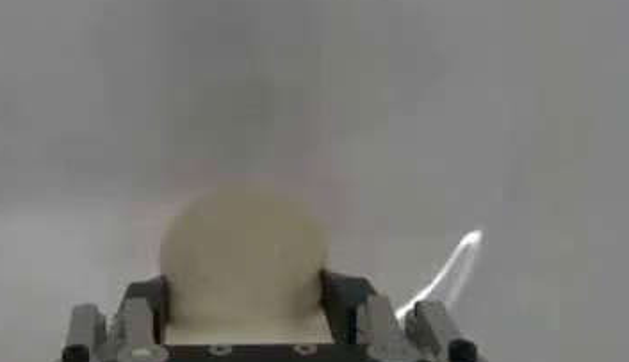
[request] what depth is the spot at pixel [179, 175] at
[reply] The depth is 25.9 cm.
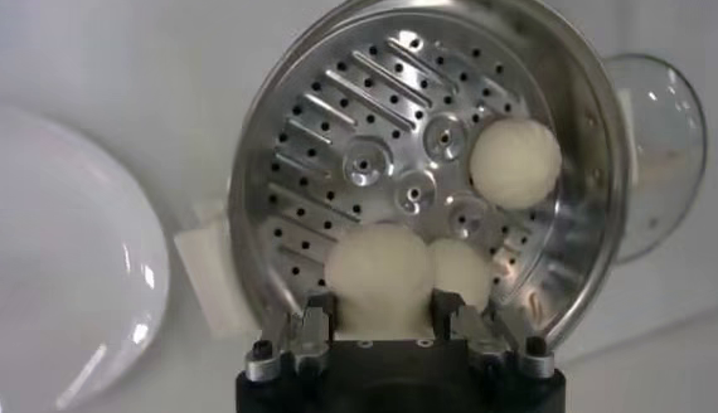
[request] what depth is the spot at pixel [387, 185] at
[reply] The depth is 34.4 cm.
